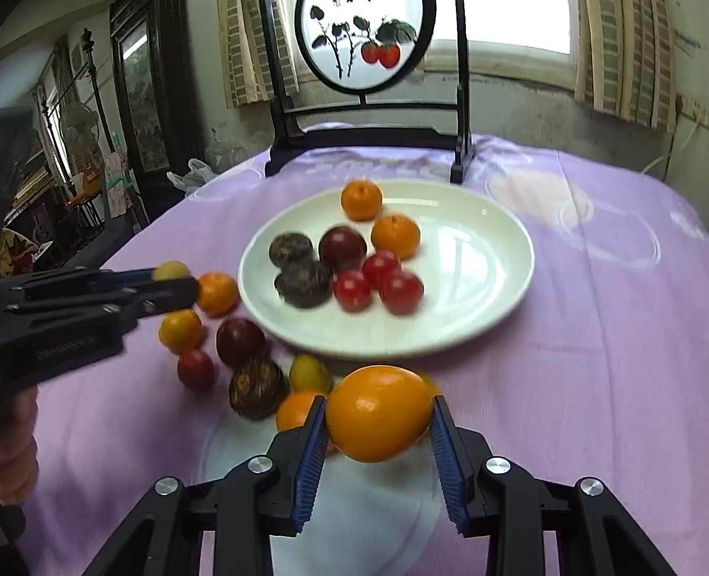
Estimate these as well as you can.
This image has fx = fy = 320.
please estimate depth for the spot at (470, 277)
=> Roughly 10.2 inches.
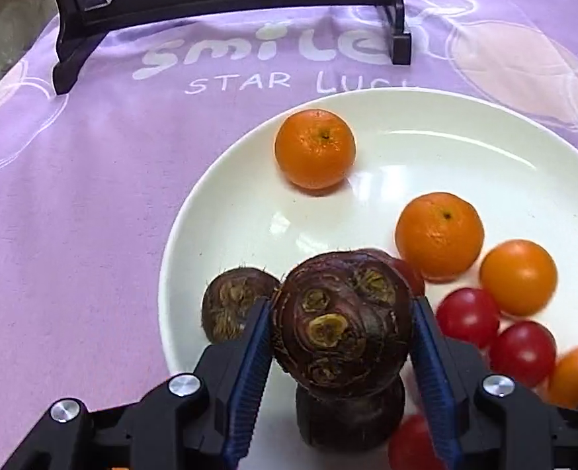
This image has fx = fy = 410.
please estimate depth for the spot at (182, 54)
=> Roughly 13.9 inches.
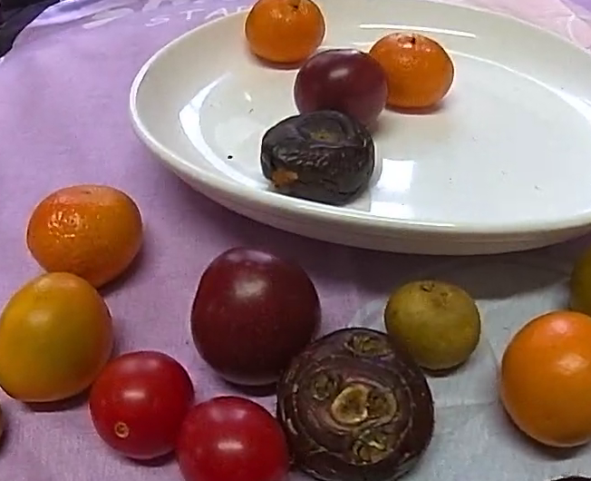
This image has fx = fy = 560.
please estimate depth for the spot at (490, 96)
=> Roughly 11.5 inches.
